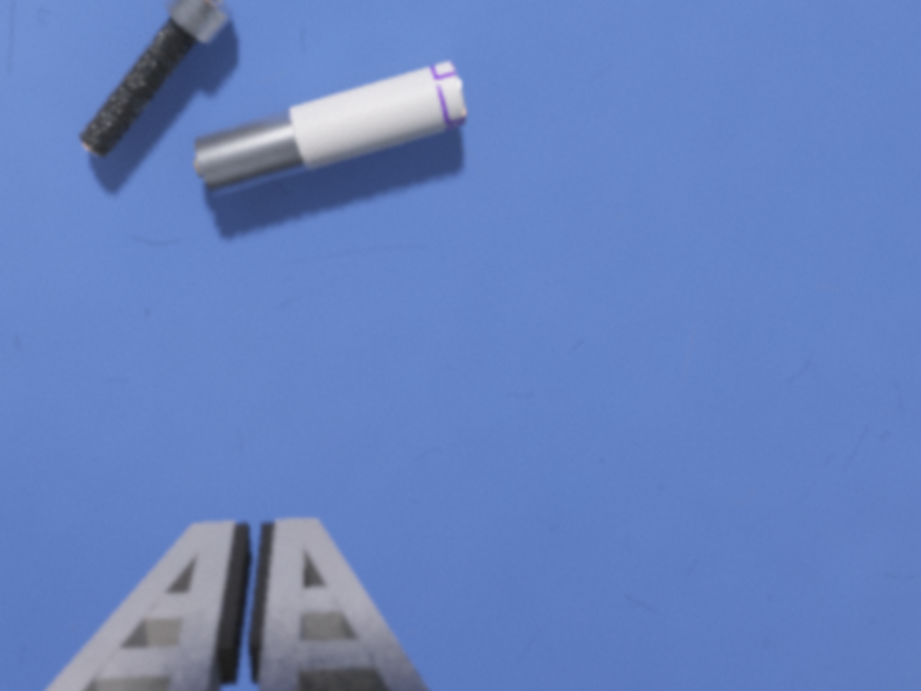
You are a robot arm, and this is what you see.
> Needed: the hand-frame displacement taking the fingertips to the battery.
right 0.7 centimetres, up 2.0 centimetres, forward 7.5 centimetres
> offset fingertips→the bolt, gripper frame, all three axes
left 2.0 centimetres, up 3.1 centimetres, forward 7.7 centimetres
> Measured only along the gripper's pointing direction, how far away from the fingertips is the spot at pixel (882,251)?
roughly 8.8 centimetres
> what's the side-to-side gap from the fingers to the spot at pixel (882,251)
right 11.0 centimetres
